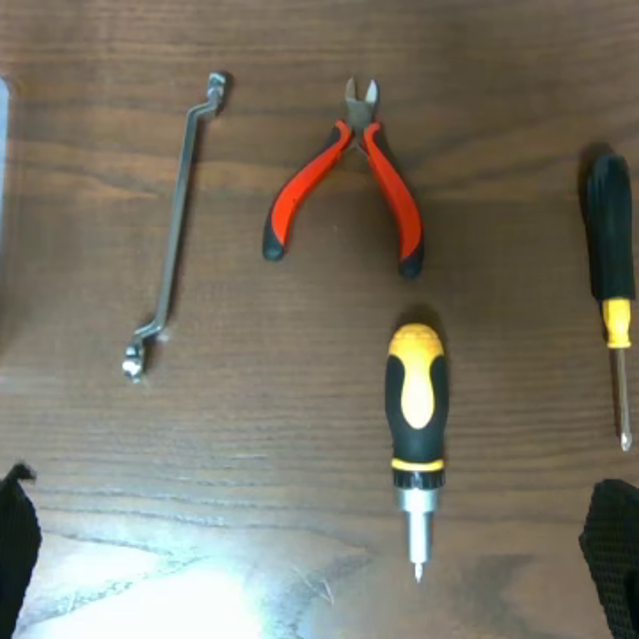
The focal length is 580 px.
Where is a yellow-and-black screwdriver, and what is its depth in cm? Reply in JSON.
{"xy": [414, 362], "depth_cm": 26.3}
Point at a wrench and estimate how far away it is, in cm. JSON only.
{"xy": [206, 109], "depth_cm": 30.6}
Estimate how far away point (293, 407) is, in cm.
28.9
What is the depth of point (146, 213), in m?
0.30
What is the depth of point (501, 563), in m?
0.28
